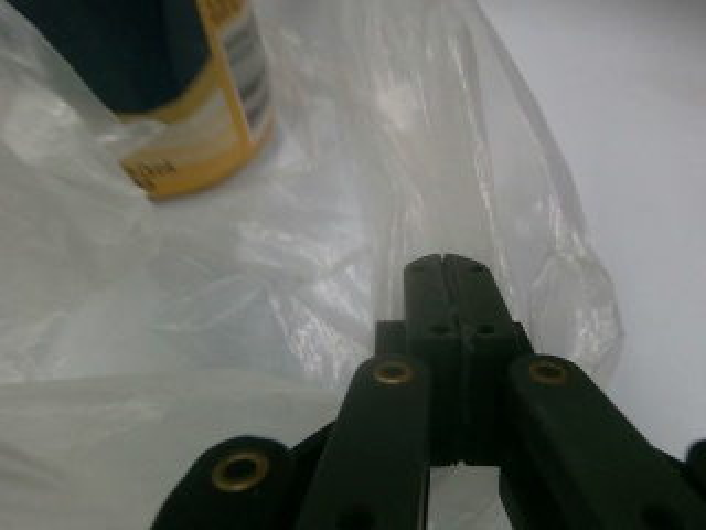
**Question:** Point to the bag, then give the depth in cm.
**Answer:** (x=151, y=299), 11.7 centimetres

